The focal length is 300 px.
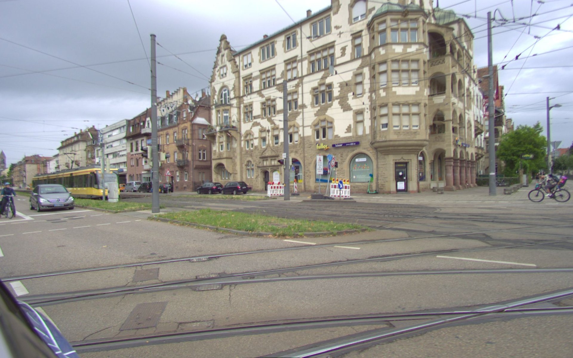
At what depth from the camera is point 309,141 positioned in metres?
32.3

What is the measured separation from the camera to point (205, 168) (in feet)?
165

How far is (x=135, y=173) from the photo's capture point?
65.3 meters

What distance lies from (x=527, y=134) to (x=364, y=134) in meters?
34.8

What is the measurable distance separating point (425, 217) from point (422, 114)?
1712cm

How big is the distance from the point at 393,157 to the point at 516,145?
36816mm

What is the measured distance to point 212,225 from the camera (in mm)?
9449

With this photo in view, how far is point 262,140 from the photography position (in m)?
38.0

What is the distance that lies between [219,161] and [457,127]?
28.9m

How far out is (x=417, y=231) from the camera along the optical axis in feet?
27.0

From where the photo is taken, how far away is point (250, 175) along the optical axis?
129 ft

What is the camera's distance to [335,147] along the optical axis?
30037mm

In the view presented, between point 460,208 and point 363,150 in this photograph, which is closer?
point 460,208

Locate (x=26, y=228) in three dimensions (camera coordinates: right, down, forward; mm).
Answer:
(-9351, 1808, 10877)

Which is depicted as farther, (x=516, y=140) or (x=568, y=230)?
(x=516, y=140)

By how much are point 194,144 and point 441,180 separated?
31136mm

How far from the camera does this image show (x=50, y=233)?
9.56 m

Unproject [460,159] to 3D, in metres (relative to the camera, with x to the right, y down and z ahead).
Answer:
(19.00, -1.90, 31.65)

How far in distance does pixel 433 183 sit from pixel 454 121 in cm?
631

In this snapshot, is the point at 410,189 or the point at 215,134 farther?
the point at 215,134

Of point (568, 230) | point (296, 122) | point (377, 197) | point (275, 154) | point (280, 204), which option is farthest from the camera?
point (275, 154)

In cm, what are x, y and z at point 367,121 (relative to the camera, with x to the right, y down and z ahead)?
(789, -508, 2763)

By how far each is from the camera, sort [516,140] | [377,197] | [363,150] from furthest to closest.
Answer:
[516,140], [363,150], [377,197]
